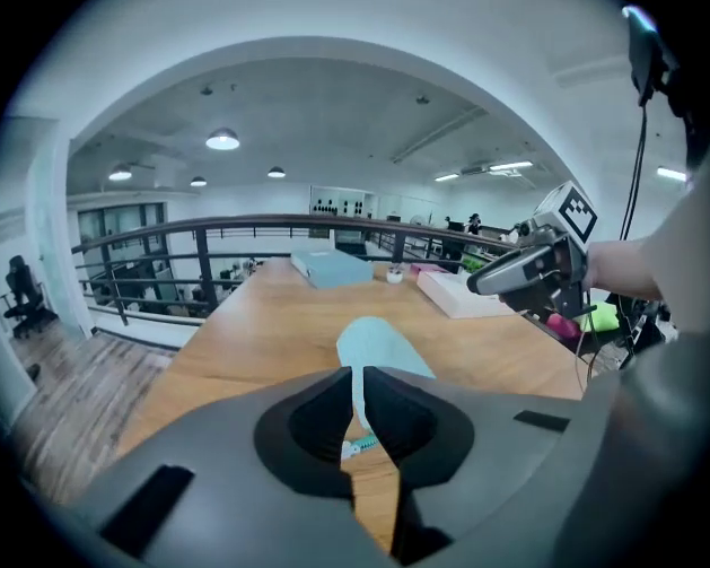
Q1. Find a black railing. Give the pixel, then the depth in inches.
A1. (221, 227), 33.1 inches

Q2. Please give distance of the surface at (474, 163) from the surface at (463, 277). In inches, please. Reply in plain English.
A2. approx 238.1 inches

